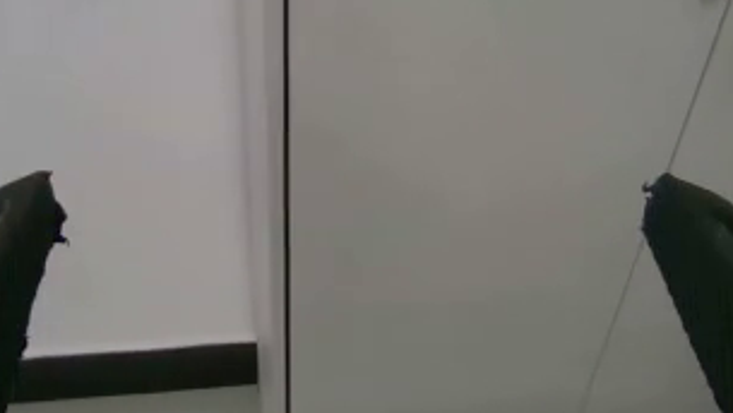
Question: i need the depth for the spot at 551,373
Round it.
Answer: 57 centimetres

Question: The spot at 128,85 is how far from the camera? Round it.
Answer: 62 centimetres

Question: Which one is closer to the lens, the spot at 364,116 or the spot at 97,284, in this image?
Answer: the spot at 364,116

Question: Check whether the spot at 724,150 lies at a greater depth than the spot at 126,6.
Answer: no

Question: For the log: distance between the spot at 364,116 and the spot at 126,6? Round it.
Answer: 28 centimetres

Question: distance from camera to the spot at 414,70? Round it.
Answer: 39 centimetres

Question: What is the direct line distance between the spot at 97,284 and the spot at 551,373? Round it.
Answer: 42 centimetres

